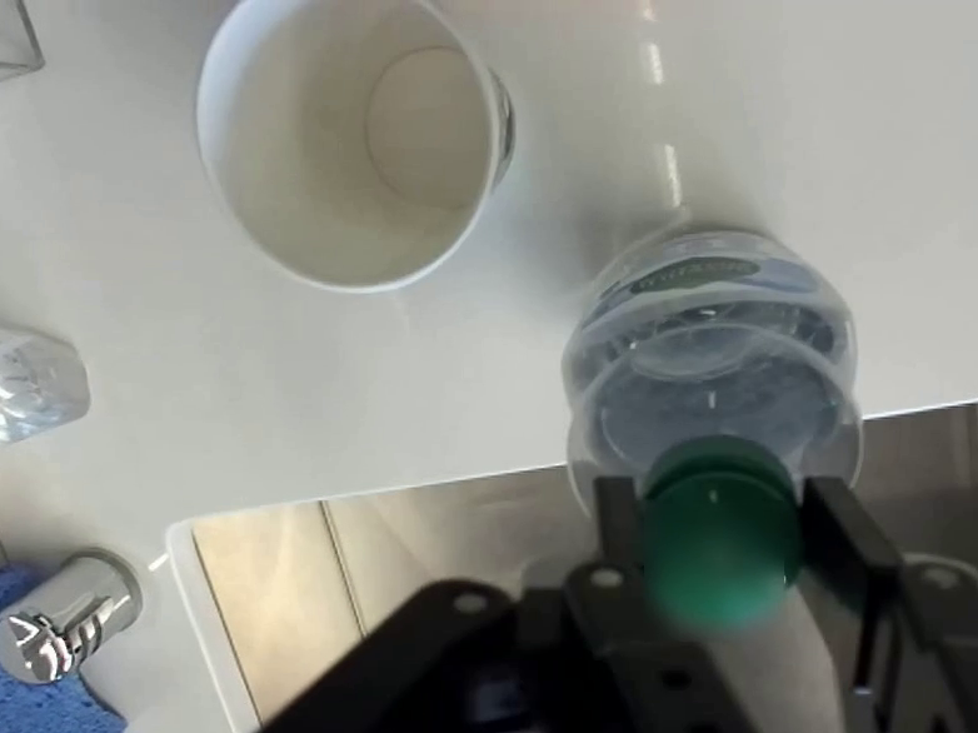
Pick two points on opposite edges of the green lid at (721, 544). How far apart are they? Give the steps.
Physical size: about 3.6 cm
Edges: (715, 438), (727, 627)
Apparent size = sqrt((727 - 715)^2 + (627 - 438)^2) = 189 px
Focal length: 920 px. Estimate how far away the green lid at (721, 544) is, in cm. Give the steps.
Distance from the camera = focal length * physical size / apparent size = 920 * 3.6 / 189 = 17.5 cm
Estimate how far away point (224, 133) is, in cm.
27.1
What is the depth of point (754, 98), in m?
0.345
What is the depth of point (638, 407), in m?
0.210
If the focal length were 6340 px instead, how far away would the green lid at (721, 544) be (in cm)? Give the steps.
Distance from the camera = focal length * physical size / apparent size = 6340 * 3.6 / 189 = 120.8 cm
